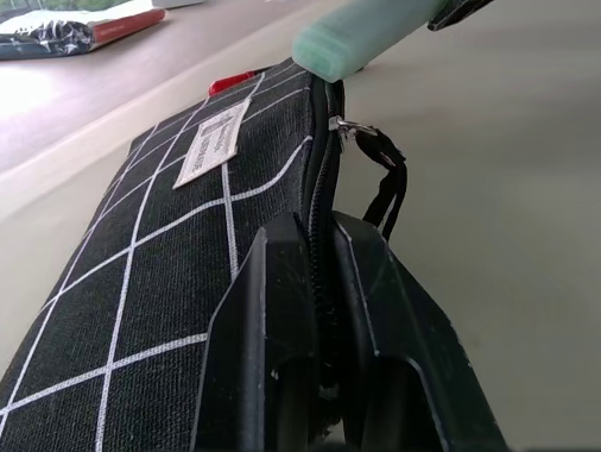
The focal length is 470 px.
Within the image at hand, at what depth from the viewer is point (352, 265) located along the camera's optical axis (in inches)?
2.87

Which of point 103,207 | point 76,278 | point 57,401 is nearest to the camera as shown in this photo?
point 57,401

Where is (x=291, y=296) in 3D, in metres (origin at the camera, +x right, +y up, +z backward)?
(-0.001, -0.010, -0.067)

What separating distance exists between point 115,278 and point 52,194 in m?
0.117

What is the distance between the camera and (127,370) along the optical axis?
4.21 inches

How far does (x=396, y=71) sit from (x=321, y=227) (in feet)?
0.855

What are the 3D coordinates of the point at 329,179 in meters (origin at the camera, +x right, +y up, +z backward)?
(0.006, 0.010, -0.105)

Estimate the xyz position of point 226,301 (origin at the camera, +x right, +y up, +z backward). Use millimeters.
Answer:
(-11, -11, -71)

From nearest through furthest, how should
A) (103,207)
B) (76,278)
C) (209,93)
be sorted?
(76,278) < (103,207) < (209,93)

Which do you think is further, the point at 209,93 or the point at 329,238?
the point at 209,93

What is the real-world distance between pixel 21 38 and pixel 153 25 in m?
0.153

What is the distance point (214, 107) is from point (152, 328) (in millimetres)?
130

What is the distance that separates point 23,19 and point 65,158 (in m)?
0.371

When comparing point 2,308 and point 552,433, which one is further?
point 2,308

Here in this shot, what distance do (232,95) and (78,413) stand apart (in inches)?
5.63

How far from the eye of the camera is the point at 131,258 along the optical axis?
0.464 feet

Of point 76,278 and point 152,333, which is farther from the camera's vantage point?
point 76,278

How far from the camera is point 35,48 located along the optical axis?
46.3 cm

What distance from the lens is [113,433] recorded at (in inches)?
3.82

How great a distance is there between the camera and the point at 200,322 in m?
0.106

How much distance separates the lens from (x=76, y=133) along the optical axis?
287 mm

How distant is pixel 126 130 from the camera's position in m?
0.285

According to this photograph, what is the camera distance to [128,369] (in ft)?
0.351
